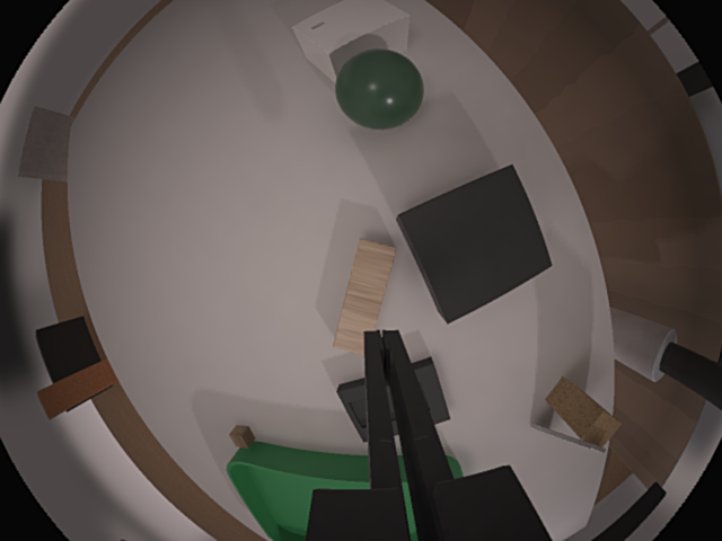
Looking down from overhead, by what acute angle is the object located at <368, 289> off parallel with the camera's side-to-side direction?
76 degrees
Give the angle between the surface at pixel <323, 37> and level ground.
0 degrees
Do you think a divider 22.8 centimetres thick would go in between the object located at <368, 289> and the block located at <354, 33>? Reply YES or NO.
NO
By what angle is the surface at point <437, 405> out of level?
0 degrees
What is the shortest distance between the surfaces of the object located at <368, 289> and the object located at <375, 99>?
8.4 centimetres
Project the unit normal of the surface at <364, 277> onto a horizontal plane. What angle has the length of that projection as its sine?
0 degrees
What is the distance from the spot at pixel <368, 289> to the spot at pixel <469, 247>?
8.0 centimetres
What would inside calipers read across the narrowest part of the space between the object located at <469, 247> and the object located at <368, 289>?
0.9 centimetres
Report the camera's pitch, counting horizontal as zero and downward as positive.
82 degrees
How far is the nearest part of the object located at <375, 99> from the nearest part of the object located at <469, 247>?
6.1 centimetres
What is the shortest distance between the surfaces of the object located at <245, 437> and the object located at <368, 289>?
16.8 centimetres
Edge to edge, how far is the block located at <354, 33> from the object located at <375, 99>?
1.3 centimetres
